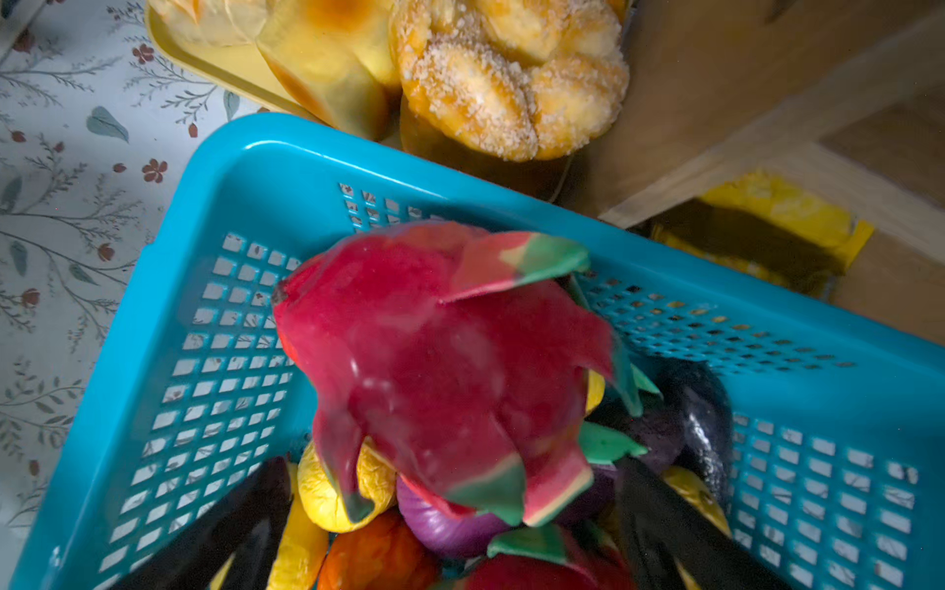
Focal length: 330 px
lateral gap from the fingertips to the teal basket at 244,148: 8.1cm left
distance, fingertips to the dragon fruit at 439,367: 3.1cm
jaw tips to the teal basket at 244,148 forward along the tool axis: 7.9cm
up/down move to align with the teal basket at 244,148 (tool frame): 7.5cm up
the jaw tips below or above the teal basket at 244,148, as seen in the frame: below
